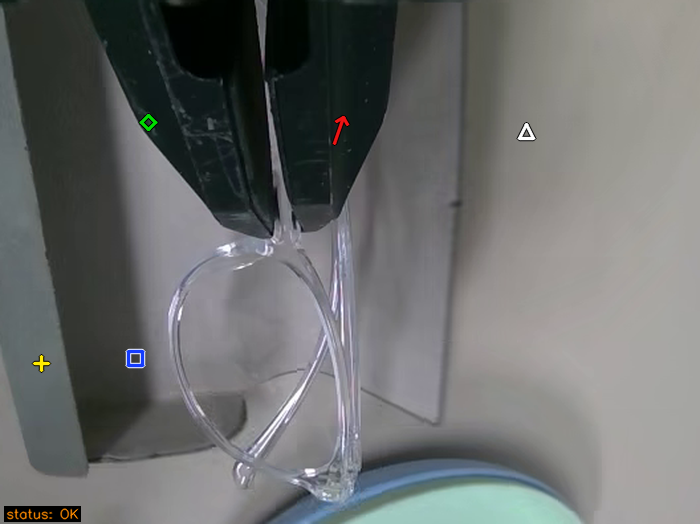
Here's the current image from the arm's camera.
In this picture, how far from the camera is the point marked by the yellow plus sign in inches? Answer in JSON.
{"value_in": 4.7}
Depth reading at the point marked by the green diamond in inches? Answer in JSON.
{"value_in": 2.6}
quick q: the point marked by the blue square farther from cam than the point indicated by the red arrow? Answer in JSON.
{"value": true}
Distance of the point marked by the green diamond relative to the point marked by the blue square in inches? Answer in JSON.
{"value_in": 4.0}
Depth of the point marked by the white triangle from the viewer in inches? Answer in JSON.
{"value_in": 6.8}
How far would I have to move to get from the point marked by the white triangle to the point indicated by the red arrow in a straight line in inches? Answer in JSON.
{"value_in": 4.9}
